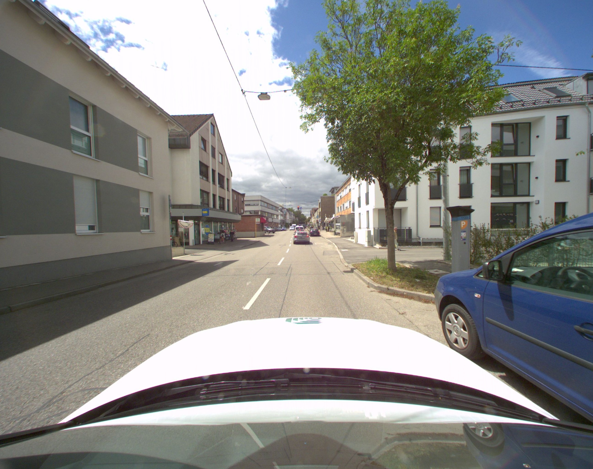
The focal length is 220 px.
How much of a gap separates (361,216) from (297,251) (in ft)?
29.8

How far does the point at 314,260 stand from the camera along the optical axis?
12001mm

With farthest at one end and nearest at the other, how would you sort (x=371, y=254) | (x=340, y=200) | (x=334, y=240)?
1. (x=340, y=200)
2. (x=334, y=240)
3. (x=371, y=254)

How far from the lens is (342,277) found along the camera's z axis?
7313mm

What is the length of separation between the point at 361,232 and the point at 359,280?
55.0 ft

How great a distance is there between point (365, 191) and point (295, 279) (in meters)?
16.1

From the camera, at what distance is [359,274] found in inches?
295

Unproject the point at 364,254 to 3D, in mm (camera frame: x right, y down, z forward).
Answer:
(4062, 1315, 14096)

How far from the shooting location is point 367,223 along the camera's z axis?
68.4 ft

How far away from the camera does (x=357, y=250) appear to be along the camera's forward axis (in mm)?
16663

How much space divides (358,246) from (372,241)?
4.47 ft

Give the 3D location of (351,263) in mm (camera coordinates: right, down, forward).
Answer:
(2262, 1317, 9905)

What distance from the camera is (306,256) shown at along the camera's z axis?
13831 mm

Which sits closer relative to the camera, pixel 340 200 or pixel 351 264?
pixel 351 264

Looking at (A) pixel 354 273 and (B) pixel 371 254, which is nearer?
(A) pixel 354 273

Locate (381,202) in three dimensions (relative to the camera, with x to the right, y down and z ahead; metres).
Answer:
(6.64, -2.49, 18.23)

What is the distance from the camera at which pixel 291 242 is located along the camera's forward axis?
27.5 meters

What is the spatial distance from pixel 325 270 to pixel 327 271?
0.09 meters

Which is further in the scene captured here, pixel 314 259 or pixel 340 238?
pixel 340 238

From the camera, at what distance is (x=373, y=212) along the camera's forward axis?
19.0 meters

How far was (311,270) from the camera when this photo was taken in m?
8.77

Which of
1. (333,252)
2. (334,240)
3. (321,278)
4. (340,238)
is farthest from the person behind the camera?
(340,238)

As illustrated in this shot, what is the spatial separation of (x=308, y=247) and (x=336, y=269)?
11.1 meters
